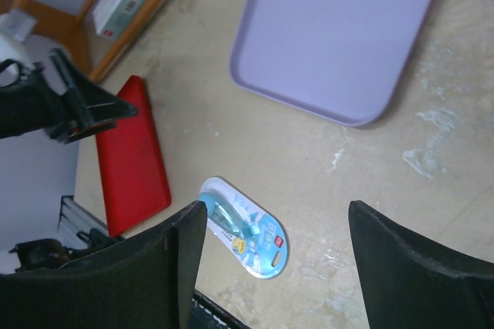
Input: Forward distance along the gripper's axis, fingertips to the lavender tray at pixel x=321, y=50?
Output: around 22.3 centimeters
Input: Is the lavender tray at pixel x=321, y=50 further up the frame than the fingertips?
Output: yes
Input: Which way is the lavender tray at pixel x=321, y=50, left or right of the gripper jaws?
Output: right
